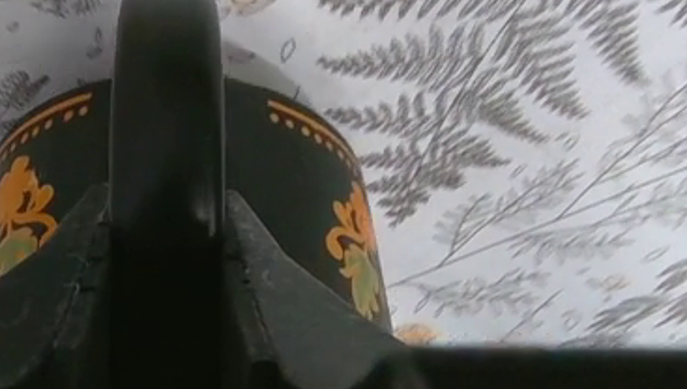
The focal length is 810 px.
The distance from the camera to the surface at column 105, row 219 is 11.8 centimeters.
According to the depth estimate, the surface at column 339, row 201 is 18.3 centimeters from the camera.
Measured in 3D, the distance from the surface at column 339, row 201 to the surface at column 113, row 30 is 7.2 centimeters.
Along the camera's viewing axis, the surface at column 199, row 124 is 10.7 centimeters out.
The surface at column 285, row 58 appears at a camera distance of 21.3 centimeters.
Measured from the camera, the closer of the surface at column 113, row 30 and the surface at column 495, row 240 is the surface at column 113, row 30.
